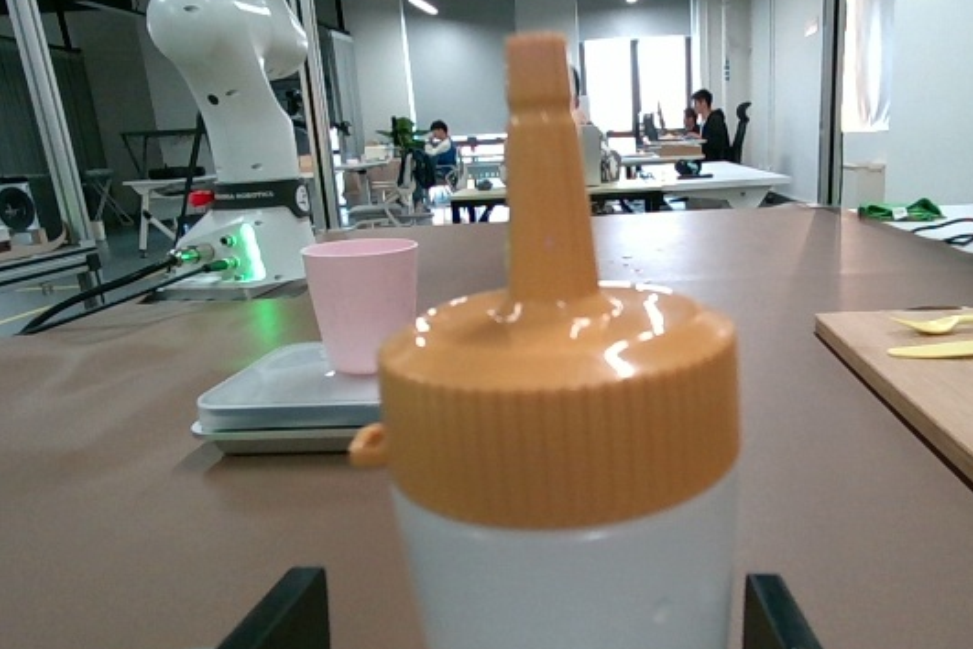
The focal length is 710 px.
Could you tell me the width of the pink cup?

about 2.5 in

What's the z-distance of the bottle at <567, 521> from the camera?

about 3.3 in

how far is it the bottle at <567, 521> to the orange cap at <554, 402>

about 0.6 in

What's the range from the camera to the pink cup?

about 17.7 in

